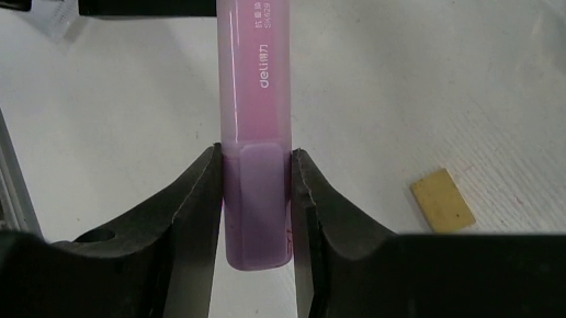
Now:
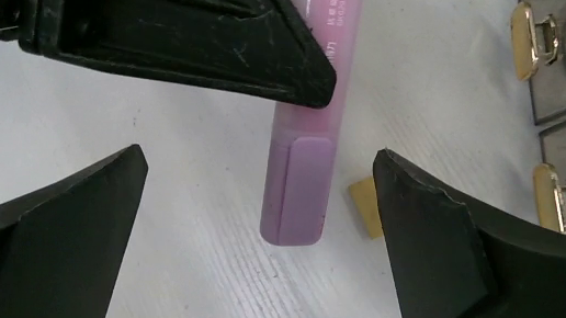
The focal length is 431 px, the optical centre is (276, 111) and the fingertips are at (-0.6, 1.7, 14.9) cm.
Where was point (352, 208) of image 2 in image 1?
[415, 207]
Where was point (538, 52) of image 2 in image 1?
out of view
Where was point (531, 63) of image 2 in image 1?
out of view
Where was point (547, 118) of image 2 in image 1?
out of view
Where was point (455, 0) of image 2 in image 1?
out of view
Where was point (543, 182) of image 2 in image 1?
out of view
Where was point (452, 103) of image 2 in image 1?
[515, 93]
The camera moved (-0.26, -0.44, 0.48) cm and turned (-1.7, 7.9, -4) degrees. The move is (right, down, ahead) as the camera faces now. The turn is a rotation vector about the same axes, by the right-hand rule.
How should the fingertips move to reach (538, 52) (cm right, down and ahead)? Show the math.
Same point in image 1: out of view, so can't triangulate
Depth by eye ≈ 20.6 cm
Right of the camera = (x − centre x) × depth / focal length = (538 − 276) × 20.6 / 431 = 12.5 cm
Down from the camera = (y − centre y) × depth / focal length = (52 − 111) × 20.6 / 431 = -2.8 cm
Offset = (right, down, depth) − fingertips = (12.5, -2.8, 20.6) − (-0.6, 1.7, 14.9) = (13.1, -4.5, 5.7) cm
Would closing now pinch that exact spot? no
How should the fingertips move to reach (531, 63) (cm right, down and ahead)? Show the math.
Same point in image 1: out of view, so can't triangulate
Depth by eye ≈ 20.7 cm
Right of the camera ≈ 12.4 cm
Down from the camera ≈ -2.4 cm
Offset = (right, down, depth) − fingertips = (12.4, -2.4, 20.7) − (-0.6, 1.7, 14.9) = (13.0, -4.1, 5.8) cm
Would closing now pinch that exact spot? no
